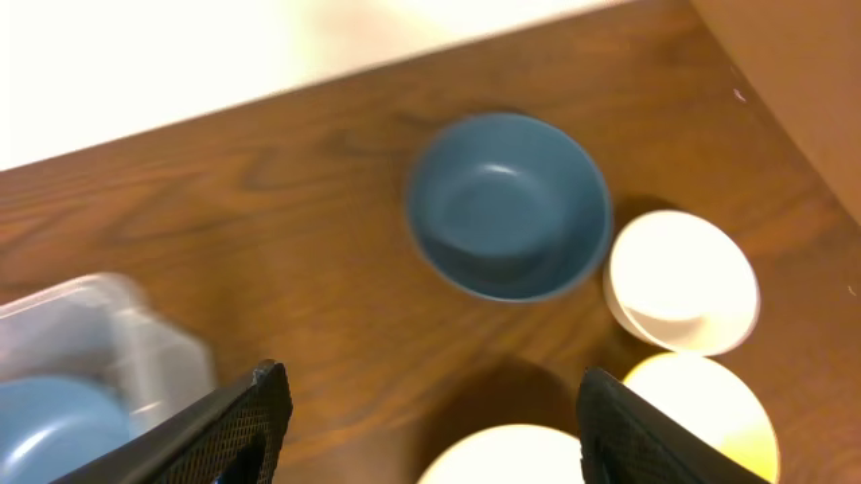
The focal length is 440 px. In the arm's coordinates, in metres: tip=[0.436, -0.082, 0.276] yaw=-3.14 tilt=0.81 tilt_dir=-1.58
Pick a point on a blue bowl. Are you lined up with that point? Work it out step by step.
Blue bowl: at (509, 209)
Where the gripper would land if lowered straight down: (423, 412)
Offset right in the image ≈ 0.081 m
Offset up in the image ≈ 0.186 m
Image right, in the arm's axes = (cos(yaw), sin(yaw)) = (cos(-3.14), sin(-3.14)) = (-1.000, -0.002)
Image up, in the arm's axes = (-sin(yaw), cos(yaw)) = (0.002, -1.000)
Move = offset right × image right + offset up × image up = 0.081 × (-1.000, -0.002) + 0.186 × (0.002, -1.000) = (-0.081, -0.186) m
Target = tip + move = (0.436, -0.082) + (-0.081, -0.186) = (0.355, -0.268) m
Length of the move = √((-0.081)² + (-0.186)²) = 0.203 m
Lined up (within 0.02 m)? 0.203 ≥ 0.02, so no
